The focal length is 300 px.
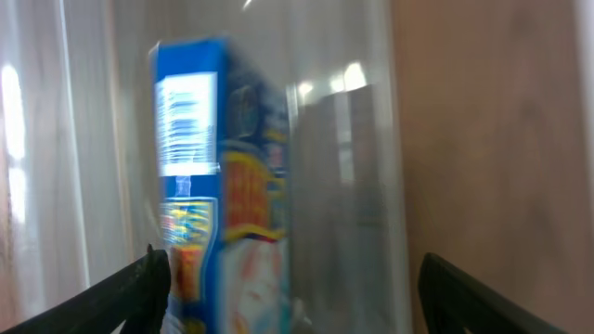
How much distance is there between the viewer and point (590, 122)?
13.08 inches

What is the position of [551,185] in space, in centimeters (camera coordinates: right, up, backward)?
(27.4, -2.1, -31.7)

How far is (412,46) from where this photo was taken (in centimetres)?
26.0

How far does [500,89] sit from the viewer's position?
11.58 inches

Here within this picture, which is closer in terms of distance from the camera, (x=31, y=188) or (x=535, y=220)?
(x=31, y=188)

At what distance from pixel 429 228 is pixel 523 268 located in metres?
0.13

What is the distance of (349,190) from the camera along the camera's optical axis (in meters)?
0.24

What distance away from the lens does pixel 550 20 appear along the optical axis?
0.32 metres

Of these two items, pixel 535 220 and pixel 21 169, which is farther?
pixel 535 220

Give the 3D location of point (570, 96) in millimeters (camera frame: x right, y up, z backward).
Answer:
(303, 76, -328)

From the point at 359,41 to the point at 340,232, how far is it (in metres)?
0.15

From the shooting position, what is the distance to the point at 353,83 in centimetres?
24.1

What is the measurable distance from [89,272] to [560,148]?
44.2 cm

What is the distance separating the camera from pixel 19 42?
0.17 metres

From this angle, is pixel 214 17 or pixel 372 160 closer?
pixel 214 17

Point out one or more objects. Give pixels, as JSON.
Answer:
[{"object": "box", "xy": [218, 186]}]

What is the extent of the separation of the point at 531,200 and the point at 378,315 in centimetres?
20.5

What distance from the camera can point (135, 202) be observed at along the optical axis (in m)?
0.19
